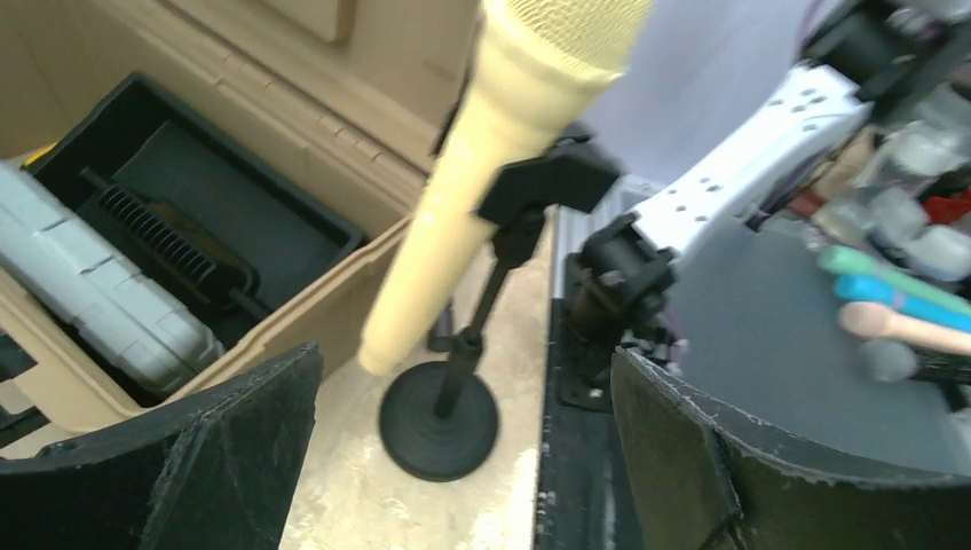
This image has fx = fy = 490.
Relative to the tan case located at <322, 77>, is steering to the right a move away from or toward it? away from
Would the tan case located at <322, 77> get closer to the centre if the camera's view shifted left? yes
